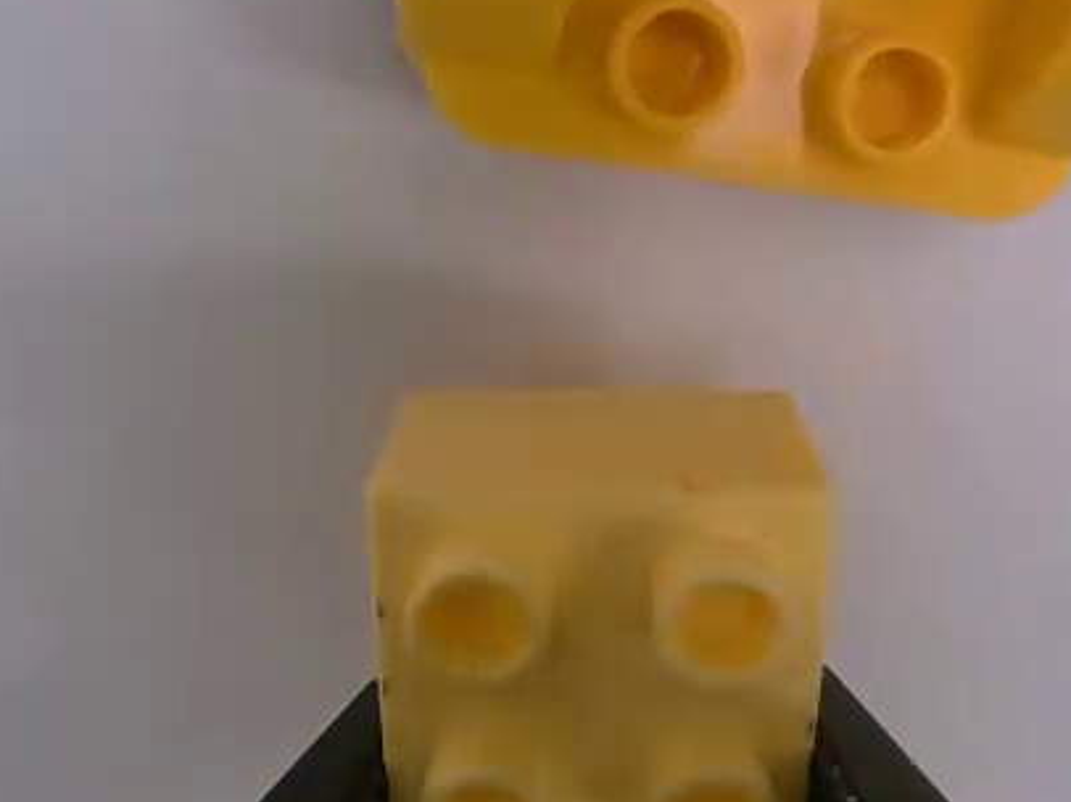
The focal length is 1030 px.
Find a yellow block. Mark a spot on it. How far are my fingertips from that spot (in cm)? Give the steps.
Where the fingertips would meet: at (600, 726), depth ≈ 9.5 cm
Yellow block: at (600, 560), depth ≈ 7.1 cm
Ahead = object depth − fingertip depth = 7.1 − 9.5 = -2.4 cm
Right of the fingertips ≈ 0.0 cm
Down from the fingertips ≈ -2.0 cm
Straight-line distance = √(ahead² + right² + down²) = √((-2.4)² + 0.0² + (-2.0)²) = 3.1 cm
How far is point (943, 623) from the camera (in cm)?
11.7
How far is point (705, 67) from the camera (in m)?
0.075
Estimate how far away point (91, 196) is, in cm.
9.3
